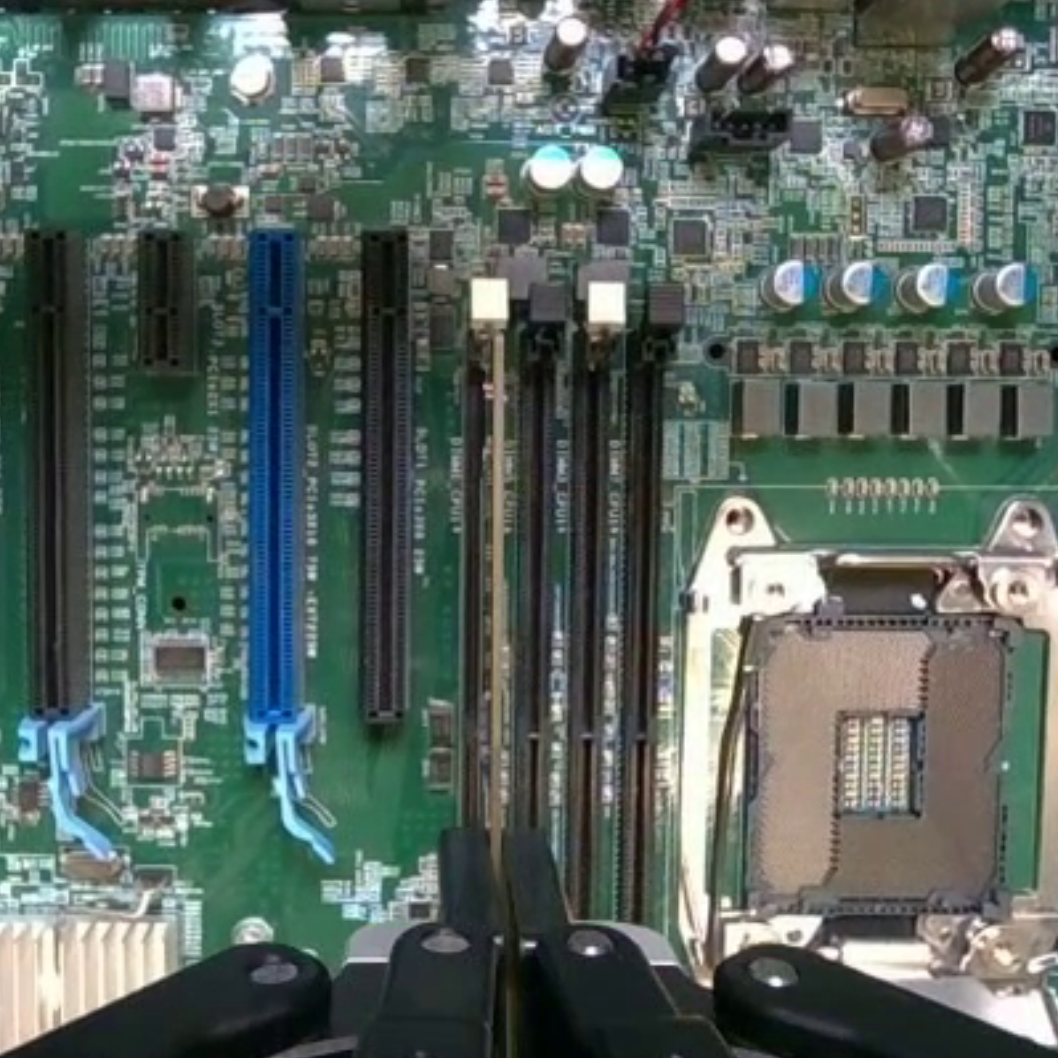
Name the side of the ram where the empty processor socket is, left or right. Right.
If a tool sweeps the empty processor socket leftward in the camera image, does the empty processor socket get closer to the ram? Yes.
